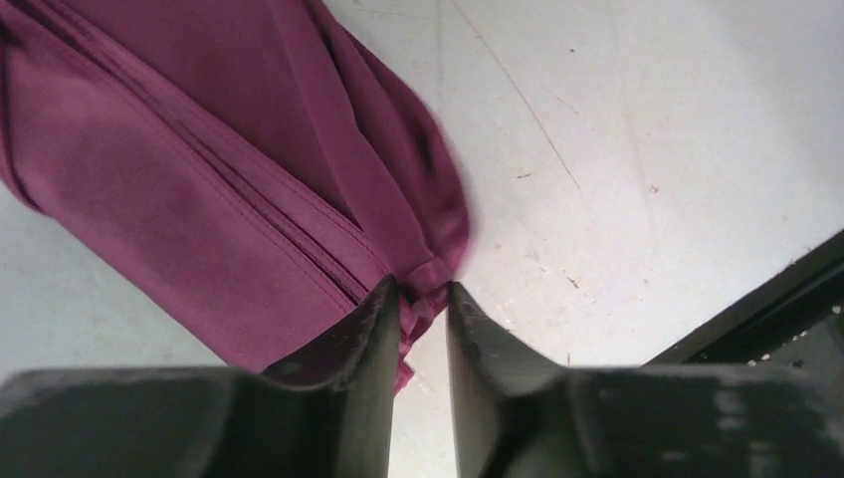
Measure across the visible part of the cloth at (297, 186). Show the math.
Actual span ≈ 21.3 cm
Opposite edges: (8, 186), (461, 186)
Span in pixels = 461 − 8 = 453 px
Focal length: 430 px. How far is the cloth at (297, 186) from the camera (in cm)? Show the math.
Depth = focal length × actual span / span in pixels = 430 × 21.3 / 453 = 20.2 cm
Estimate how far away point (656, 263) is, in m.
0.21
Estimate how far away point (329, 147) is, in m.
0.19
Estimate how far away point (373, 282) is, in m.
0.20
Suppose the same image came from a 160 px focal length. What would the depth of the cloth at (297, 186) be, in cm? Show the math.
Depth = focal length × actual span / span in pixels = 160 × 21.3 / 453 = 7.5 cm
